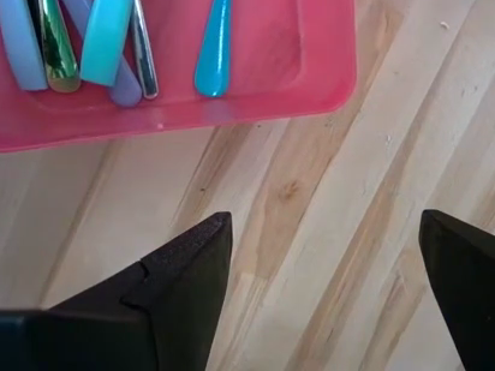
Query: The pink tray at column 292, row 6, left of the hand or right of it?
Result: left
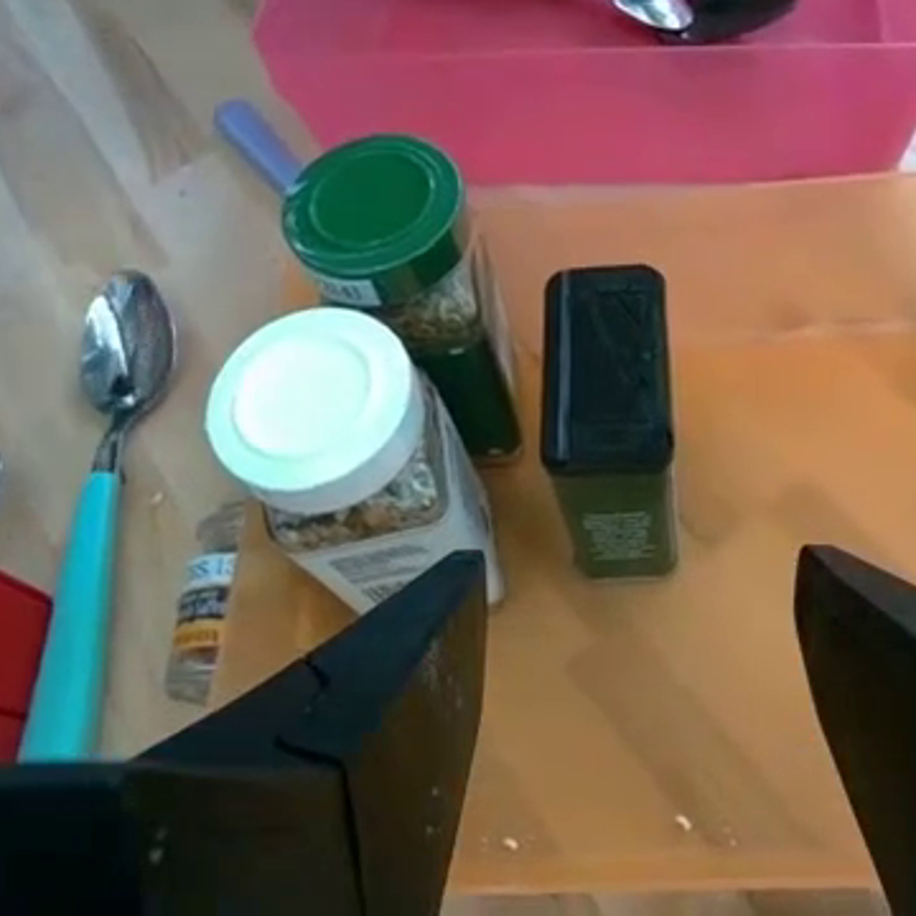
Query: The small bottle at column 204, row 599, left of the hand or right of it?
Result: left
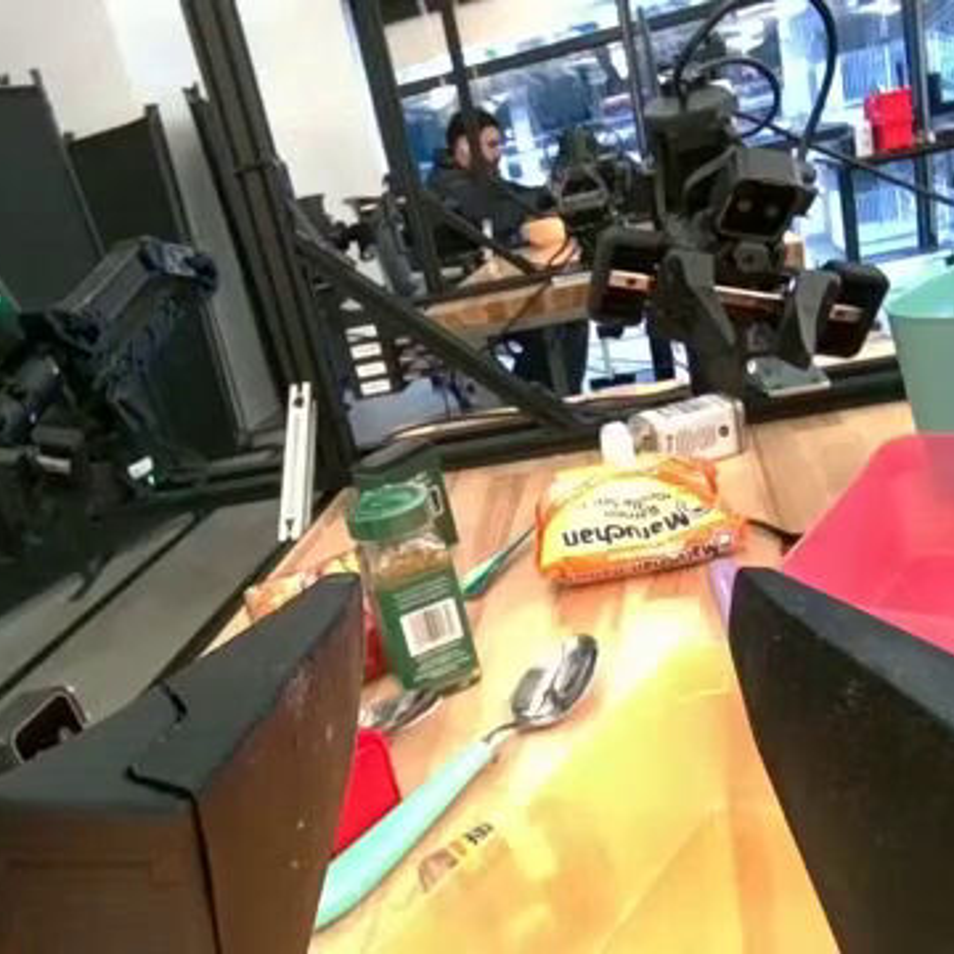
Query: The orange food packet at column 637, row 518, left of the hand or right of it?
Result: right
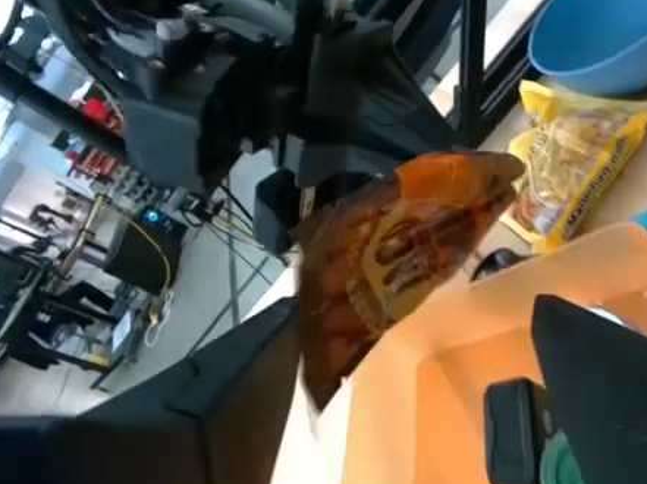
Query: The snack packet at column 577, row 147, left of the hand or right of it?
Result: right
